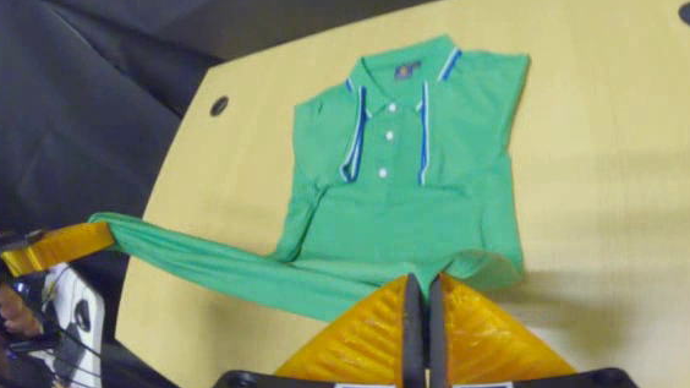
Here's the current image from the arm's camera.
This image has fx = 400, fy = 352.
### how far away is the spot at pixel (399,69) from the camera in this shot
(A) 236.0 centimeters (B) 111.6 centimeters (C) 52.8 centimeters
(C) 52.8 centimeters

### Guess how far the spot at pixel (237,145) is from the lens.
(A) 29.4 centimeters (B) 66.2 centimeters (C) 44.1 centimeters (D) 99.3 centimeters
(B) 66.2 centimeters

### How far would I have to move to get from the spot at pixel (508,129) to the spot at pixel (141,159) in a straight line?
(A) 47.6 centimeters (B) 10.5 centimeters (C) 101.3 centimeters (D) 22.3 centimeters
(C) 101.3 centimeters

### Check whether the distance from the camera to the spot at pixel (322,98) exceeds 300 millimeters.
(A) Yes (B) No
(A) Yes

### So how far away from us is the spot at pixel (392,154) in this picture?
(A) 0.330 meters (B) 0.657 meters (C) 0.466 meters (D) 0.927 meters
(C) 0.466 meters

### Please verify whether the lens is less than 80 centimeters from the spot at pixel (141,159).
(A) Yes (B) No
(B) No

